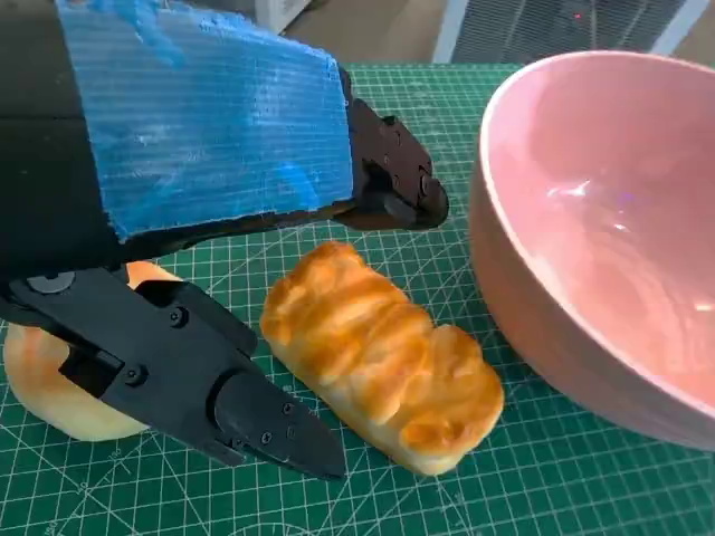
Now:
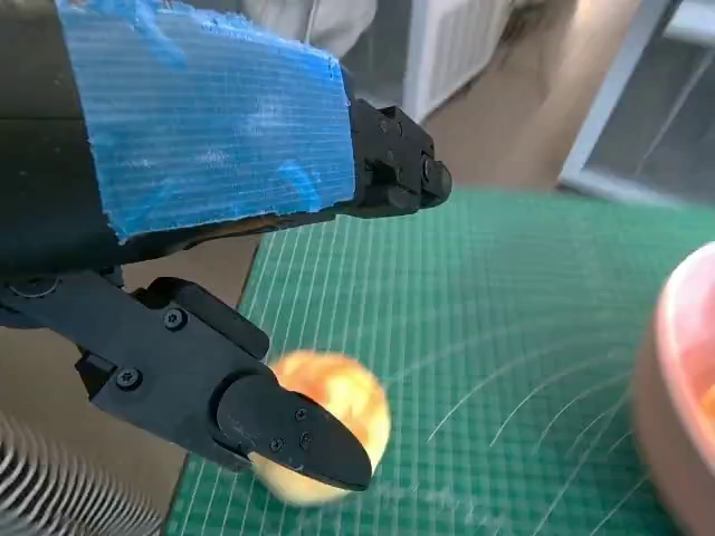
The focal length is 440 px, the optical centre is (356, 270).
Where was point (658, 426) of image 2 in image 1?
[492, 256]
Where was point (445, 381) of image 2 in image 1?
[287, 268]
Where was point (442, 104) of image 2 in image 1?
[301, 13]
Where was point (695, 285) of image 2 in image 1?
[523, 112]
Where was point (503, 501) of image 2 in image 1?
hidden
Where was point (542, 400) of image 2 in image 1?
[394, 269]
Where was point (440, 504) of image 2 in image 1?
hidden
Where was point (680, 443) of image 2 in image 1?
[510, 265]
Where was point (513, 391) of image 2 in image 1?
hidden
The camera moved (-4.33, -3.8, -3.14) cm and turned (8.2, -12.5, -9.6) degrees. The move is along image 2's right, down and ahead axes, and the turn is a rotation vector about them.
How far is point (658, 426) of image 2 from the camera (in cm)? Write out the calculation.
Match in image 1: (492, 256)
Lens distortion: small
Corrected for the turn = (492, 256) rotated by (-8.2, 12.5, 9.6) degrees = (603, 355)
Parallax in y = 355 - 426 = -71 px
Pixels from centre = 355 - 270 = 85 px
Depth = (focal length * move down - pixels from centre * move ahead) / parallax = (440 * (-3.8) - 85 * (-3.14)) / (-71) = (-1672 - (-266.9)) / (-71) = -1405.1 / (-71) = 19.8 cm
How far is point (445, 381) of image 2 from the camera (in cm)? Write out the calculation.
Match in image 1: (287, 268)
Lens distortion: small
Corrected for the turn = (287, 268) rotated by (-8.2, 12.5, 9.6) degrees = (379, 328)
Parallax in x = 379 - 445 = -66 px
Pixels from centre = 379 - 356 = 23 px
Depth = (focal length * move right - pixels from centre * move ahead) / parallax = (440 * (-4.33) - 23 * (-3.14)) / (-66) = (-1905.2 - (-72.22)) / (-66) = -1832.98 / (-66) = 27.8 cm
